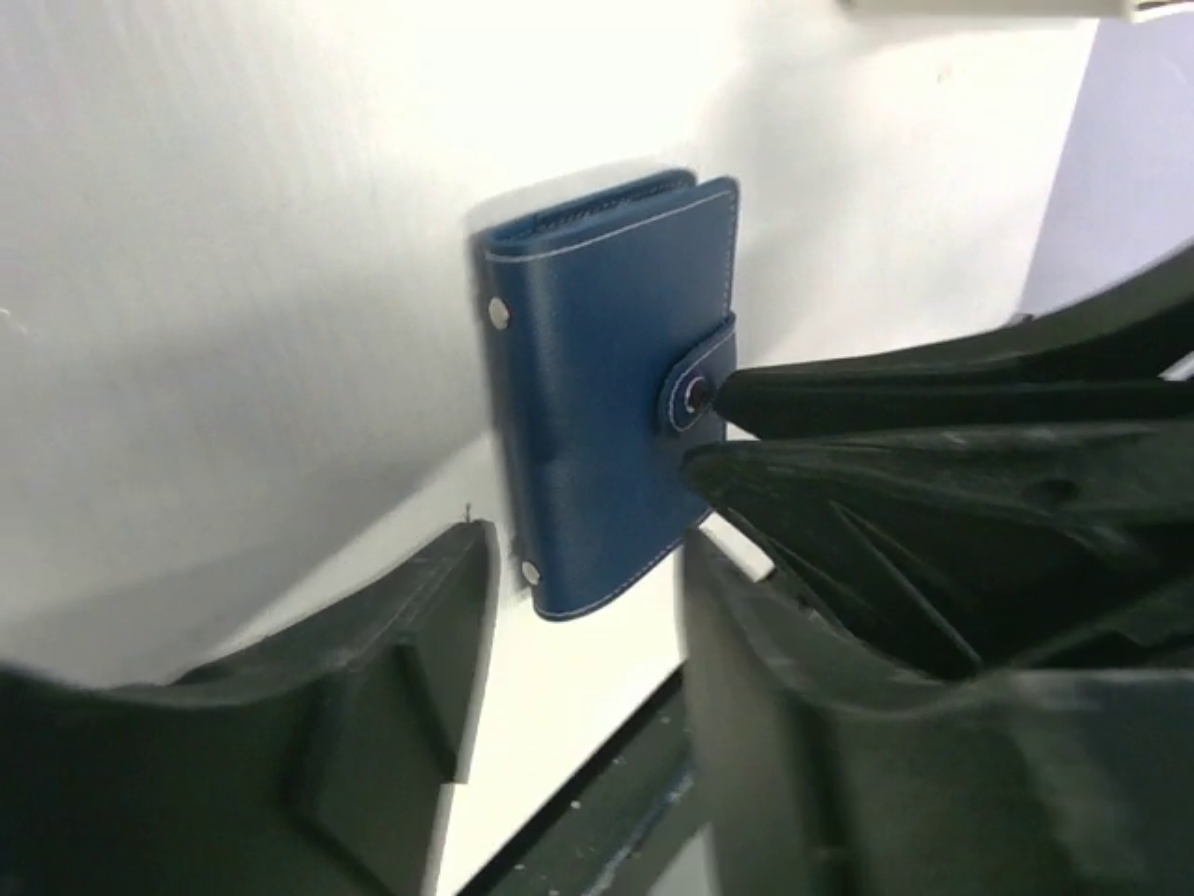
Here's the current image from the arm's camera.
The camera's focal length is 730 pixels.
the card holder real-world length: 4.4 in
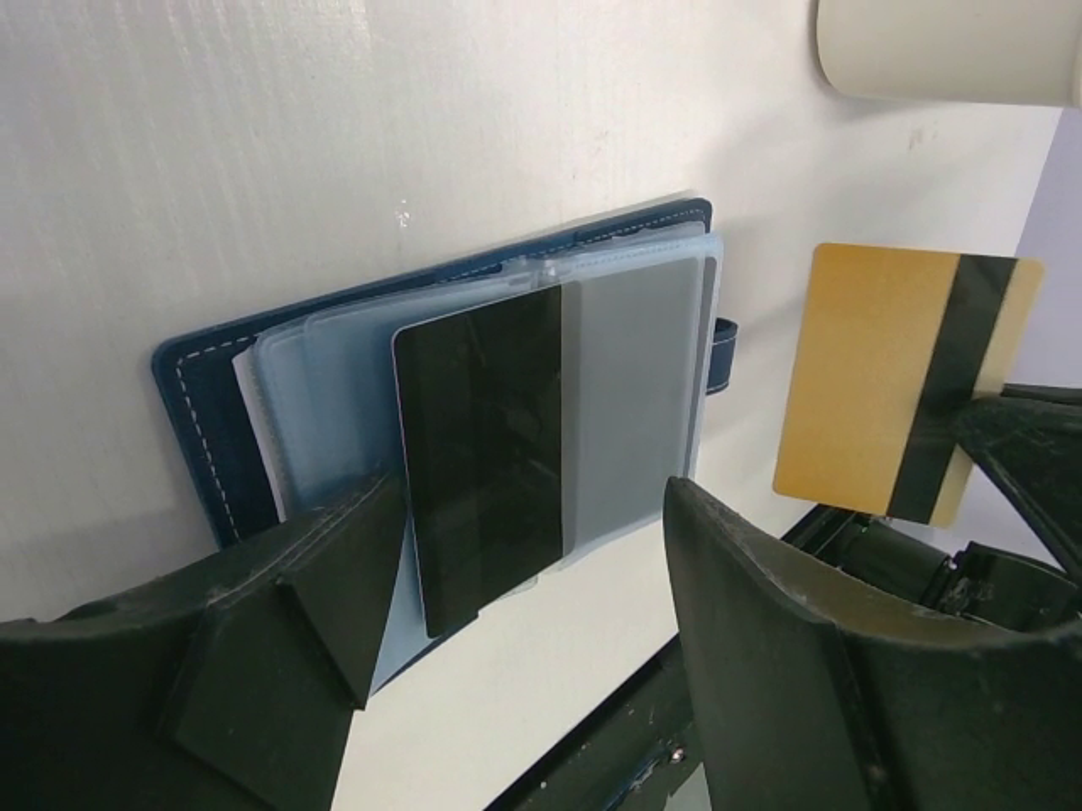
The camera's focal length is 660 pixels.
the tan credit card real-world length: 3.1 in
